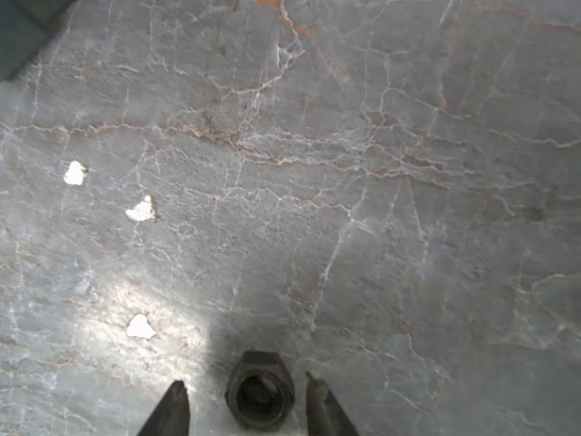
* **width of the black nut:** 2.2 cm.
